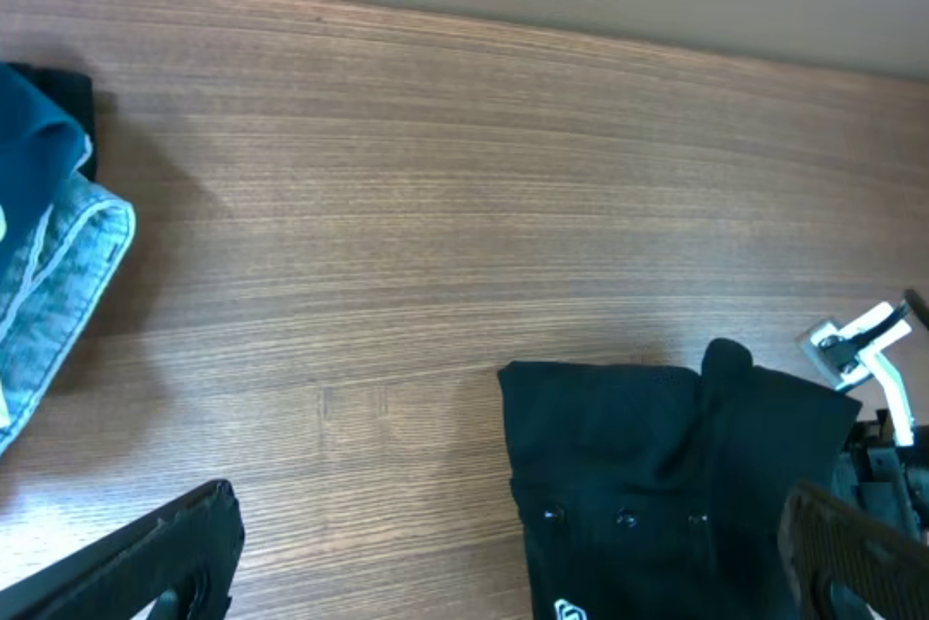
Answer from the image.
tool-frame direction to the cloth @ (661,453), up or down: down
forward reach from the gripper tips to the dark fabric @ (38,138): 18.4 cm
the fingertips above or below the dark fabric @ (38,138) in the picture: below
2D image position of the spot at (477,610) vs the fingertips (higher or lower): lower
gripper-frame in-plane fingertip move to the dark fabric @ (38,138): 21.3 cm to the left, 3.3 cm up
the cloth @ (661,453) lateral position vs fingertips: 8.2 cm to the right
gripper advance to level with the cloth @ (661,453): 17.5 cm
